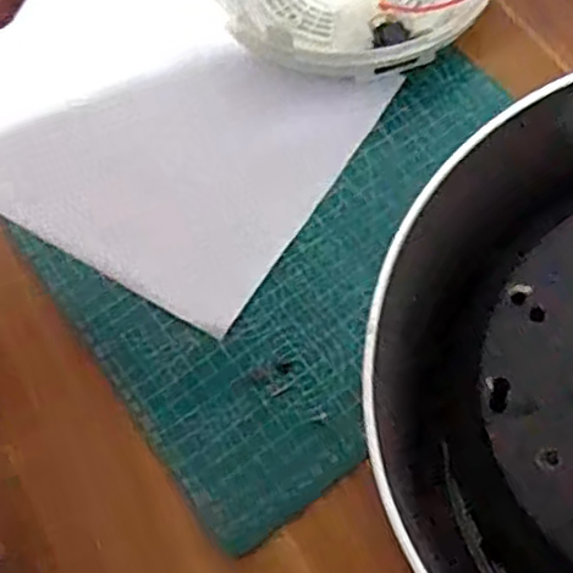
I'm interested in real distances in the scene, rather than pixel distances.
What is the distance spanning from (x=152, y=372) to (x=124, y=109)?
7.26 inches

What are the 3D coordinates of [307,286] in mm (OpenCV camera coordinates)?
(12, 0, 434)

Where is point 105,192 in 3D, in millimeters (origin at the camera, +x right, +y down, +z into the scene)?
(-123, -65, 531)

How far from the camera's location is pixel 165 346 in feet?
1.401

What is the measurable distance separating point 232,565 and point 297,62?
0.952ft

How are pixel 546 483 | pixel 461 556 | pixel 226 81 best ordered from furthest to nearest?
pixel 226 81, pixel 461 556, pixel 546 483

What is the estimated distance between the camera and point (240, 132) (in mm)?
521

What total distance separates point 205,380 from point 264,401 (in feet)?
0.112

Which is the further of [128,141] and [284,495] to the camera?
[128,141]

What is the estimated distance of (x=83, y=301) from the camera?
17.45 inches

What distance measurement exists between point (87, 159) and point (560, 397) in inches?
14.84

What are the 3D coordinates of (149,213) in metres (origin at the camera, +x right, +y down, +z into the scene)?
(-0.095, -0.051, 0.540)

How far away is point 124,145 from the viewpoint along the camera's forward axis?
1.698 ft

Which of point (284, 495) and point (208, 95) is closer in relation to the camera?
point (284, 495)

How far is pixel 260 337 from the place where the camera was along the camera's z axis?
42.5cm

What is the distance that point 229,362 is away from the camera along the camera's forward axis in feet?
1.382

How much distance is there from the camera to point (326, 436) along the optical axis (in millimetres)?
396

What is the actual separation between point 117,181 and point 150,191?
23mm

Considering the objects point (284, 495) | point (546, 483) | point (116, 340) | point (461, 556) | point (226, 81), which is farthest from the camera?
point (226, 81)

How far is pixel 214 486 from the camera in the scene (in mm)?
391

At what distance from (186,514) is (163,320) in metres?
0.106

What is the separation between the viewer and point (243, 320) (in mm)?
429

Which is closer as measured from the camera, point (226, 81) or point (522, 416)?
point (522, 416)
